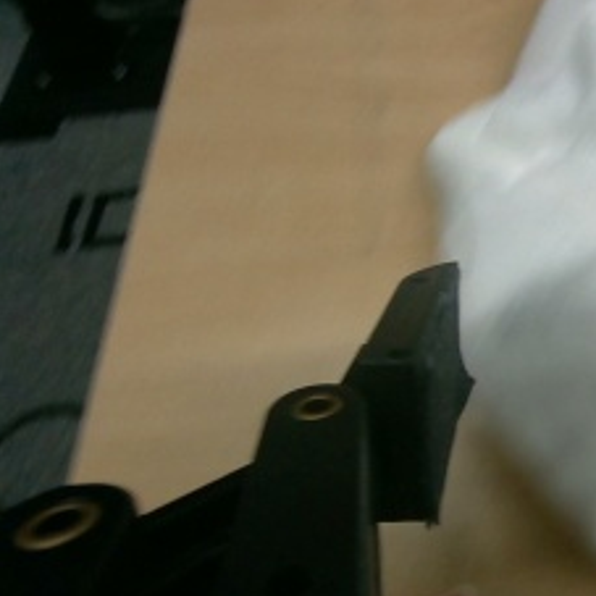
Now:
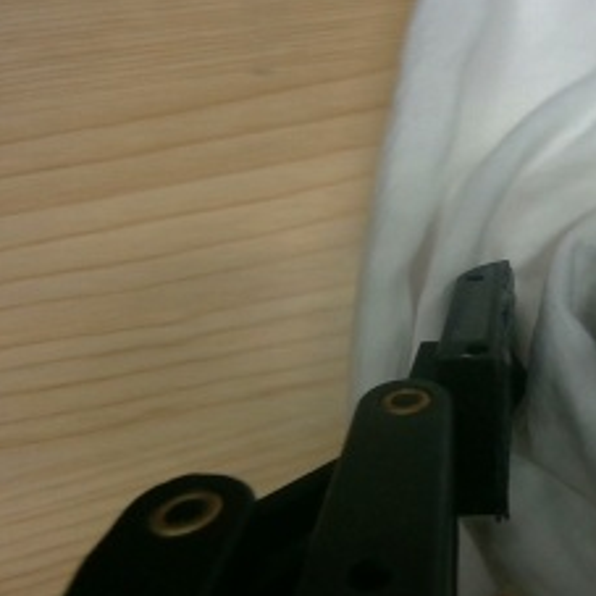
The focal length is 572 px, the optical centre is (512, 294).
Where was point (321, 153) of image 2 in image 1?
hidden
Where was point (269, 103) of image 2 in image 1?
[367, 276]
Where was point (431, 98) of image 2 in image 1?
[493, 280]
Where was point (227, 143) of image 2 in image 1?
[334, 305]
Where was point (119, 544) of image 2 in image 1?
on the gripper
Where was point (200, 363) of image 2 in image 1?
hidden
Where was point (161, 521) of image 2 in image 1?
on the gripper
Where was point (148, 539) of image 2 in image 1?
on the gripper
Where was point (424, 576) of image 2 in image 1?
on the gripper
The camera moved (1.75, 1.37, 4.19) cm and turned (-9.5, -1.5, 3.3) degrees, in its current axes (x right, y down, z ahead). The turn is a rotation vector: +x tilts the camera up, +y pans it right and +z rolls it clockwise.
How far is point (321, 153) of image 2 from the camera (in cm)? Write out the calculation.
Match in image 1: hidden, so can't triangulate
Depth by eye ≈ 13.7 cm
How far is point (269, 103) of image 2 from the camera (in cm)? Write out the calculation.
Match in image 1: (367, 276)
Lens distortion: small
Without the rotation = (367, 276) rotated by (9.5, 1.5, -3.3) degrees = (377, 188)
Parallax in x = 377 - 269 = 108 px
Pixels from centre = 377 - 512 = -135 px
Depth = (focal length * move right - pixels from centre * move ahead) / parallax = (572 * 1.75 - (-135) * 4.19) / 108 = (1001 - (-565.65)) / 108 = 1566.65 / 108 = 14.5 cm
